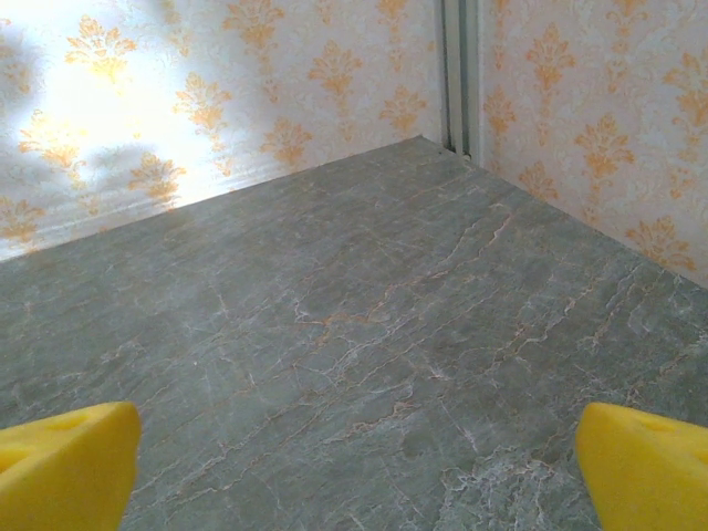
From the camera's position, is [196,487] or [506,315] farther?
[506,315]

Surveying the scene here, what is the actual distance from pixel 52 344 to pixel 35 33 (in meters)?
0.267

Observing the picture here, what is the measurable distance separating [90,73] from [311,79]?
0.684 feet

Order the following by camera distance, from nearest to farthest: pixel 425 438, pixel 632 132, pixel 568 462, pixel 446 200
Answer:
pixel 568 462, pixel 425 438, pixel 632 132, pixel 446 200

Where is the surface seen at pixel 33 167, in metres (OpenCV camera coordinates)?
(-0.313, -0.091, 0.412)

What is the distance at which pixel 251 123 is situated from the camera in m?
0.462

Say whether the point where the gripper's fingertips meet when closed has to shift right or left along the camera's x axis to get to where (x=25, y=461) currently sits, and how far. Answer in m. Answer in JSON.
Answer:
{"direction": "left", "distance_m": 0.052}

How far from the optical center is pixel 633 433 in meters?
0.076

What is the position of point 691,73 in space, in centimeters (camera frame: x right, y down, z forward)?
(21.0, -11.8, 26.9)

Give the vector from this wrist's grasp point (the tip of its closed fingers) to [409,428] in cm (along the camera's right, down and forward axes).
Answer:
(2.5, 4.6, 11.7)

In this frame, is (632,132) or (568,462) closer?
(568,462)

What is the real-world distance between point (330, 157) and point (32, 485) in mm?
473

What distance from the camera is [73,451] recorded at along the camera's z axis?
73mm

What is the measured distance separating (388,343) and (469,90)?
0.349m

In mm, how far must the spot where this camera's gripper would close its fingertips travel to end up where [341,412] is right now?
138

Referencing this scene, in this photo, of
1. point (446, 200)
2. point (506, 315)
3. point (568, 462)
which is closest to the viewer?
point (568, 462)

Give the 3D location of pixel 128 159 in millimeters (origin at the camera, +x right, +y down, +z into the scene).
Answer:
(-234, -104, 437)

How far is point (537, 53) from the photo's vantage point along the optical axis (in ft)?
1.269

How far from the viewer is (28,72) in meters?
0.377

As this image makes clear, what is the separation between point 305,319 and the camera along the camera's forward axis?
11.33 inches

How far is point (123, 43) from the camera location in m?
0.390

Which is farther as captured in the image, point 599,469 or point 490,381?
point 490,381

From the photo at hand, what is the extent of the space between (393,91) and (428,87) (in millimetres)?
45

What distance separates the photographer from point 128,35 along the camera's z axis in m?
0.389

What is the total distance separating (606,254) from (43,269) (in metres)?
0.482

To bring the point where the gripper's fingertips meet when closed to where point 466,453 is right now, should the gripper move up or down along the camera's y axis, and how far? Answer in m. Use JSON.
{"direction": "down", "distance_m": 0.052}

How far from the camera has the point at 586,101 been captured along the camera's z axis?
1.157 feet
